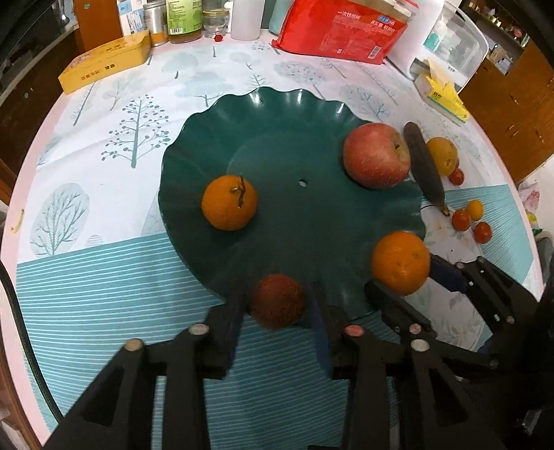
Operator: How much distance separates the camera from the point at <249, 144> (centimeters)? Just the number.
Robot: 20.5
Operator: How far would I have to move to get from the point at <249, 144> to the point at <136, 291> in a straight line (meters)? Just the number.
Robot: 0.165
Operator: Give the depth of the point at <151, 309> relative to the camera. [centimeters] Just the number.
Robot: 13.8
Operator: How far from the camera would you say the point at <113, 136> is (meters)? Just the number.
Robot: 0.191
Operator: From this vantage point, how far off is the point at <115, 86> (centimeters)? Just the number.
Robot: 23.2
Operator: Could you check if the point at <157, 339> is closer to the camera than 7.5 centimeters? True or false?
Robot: false
